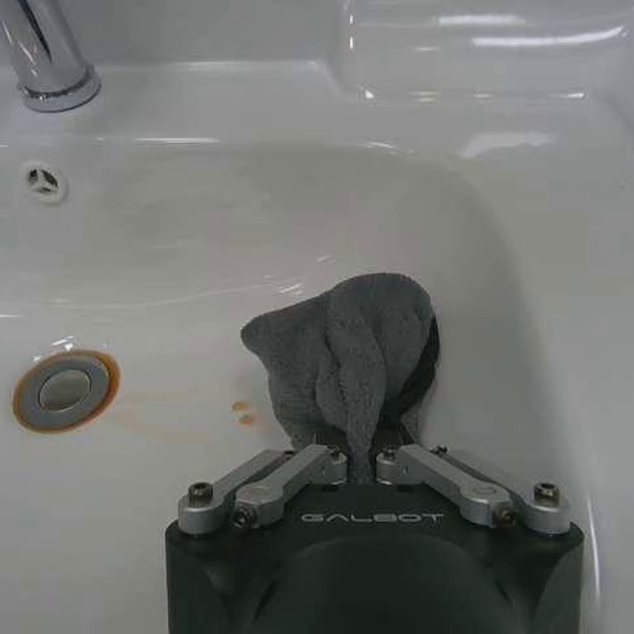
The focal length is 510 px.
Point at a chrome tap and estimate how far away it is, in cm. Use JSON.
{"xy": [58, 79], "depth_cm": 31.3}
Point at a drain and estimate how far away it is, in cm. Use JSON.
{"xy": [69, 388], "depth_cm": 32.6}
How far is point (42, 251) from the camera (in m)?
0.34
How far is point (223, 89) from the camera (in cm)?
31.1
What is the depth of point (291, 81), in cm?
31.3
